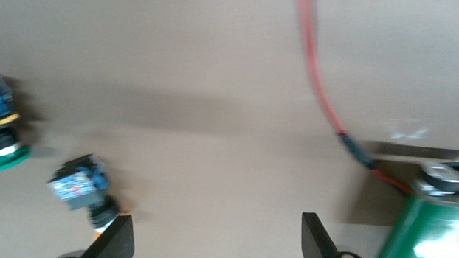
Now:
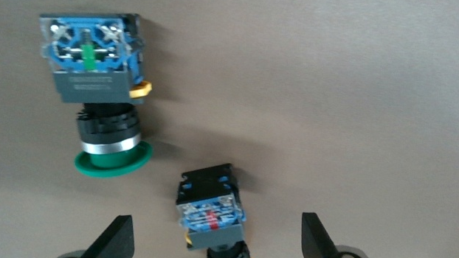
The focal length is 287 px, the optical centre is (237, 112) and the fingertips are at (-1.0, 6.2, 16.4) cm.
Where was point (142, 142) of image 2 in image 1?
[23, 147]
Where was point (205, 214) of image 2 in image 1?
[69, 187]
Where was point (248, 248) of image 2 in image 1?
[117, 203]
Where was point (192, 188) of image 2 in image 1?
[63, 172]
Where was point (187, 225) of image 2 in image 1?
[60, 195]
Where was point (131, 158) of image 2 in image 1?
[11, 158]
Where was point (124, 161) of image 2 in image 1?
[4, 161]
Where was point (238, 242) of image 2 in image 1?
[106, 202]
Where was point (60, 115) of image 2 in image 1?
out of view
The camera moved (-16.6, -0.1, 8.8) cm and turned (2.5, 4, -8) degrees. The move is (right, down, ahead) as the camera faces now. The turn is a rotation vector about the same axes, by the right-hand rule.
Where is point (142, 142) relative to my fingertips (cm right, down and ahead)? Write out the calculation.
In image 1: (23, 147)
Lens distortion: small
Without the rotation = (23, 147) rotated by (-2.5, -4, 8) degrees = (-15, 129)
Disparity in x = -15 - 142 = -157 px
Pixels from centre = -15 - 237 = -252 px
Depth = (focal length × move right - pixels from centre × move ahead) / disparity = (287 × (-16.6) - (-252) × 8.8) / (-157) = (-4764.2 - (-2217.6)) / (-157) = -2546.6 / (-157) = 16.2 cm
Right of the camera = (x - centre x) × depth / focal length = (142 - 237) × 16.2 / 287 = -5.4 cm
Down from the camera = (y - centre y) × depth / focal length = (142 - 112) × 16.2 / 287 = 1.7 cm
Offset = (right, down, depth) - fingertips = (-5.4, 1.7, 16.2) - (-1.0, 6.2, 16.4) = (-4.4, -4.5, -0.2) cm
Is that point where the fingertips would close? no
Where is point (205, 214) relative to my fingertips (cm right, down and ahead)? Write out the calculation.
In image 1: (69, 187)
Lens distortion: small
Without the rotation = (69, 187) rotated by (-2.5, -4, 8) degrees = (28, 177)
Disparity in x = 28 - 205 = -177 px
Pixels from centre = 28 - 237 = -209 px
Depth = (focal length × move right - pixels from centre × move ahead) / disparity = (287 × (-16.6) - (-209) × 8.8) / (-177) = (-4764.2 - (-1839.2)) / (-177) = -2925 / (-177) = 16.5 cm
Right of the camera = (x - centre x) × depth / focal length = (205 - 237) × 16.5 / 287 = -1.8 cm
Down from the camera = (y - centre y) × depth / focal length = (214 - 112) × 16.5 / 287 = 5.9 cm
Offset = (right, down, depth) - fingertips = (-1.8, 5.9, 16.5) - (-1.0, 6.2, 16.4) = (-0.8, -0.3, 0.1) cm
Is that point where the fingertips would close? yes
